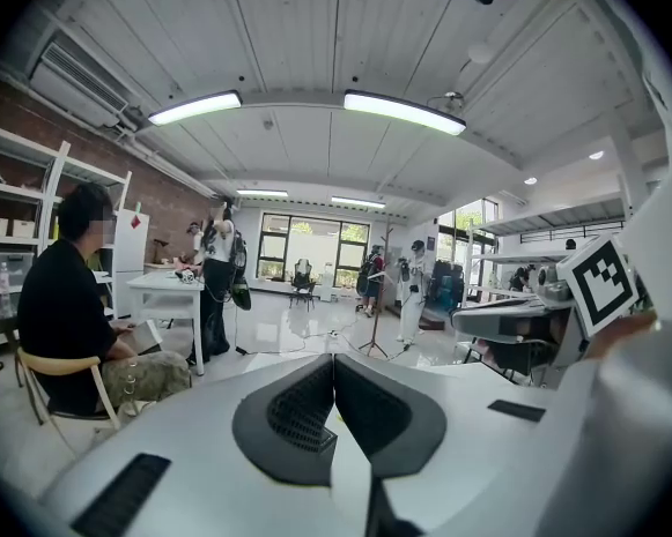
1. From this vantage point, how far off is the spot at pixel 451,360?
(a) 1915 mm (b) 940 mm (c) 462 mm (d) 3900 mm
(a) 1915 mm
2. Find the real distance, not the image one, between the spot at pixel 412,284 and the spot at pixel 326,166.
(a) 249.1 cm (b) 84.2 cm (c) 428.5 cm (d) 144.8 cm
(a) 249.1 cm
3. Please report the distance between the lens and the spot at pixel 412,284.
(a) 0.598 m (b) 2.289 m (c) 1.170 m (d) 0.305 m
(b) 2.289 m
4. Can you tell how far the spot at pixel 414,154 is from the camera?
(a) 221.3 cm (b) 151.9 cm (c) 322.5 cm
(a) 221.3 cm
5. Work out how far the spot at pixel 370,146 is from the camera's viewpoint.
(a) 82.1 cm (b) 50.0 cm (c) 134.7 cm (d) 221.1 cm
(d) 221.1 cm
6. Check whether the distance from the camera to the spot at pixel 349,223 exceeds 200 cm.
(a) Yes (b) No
(a) Yes
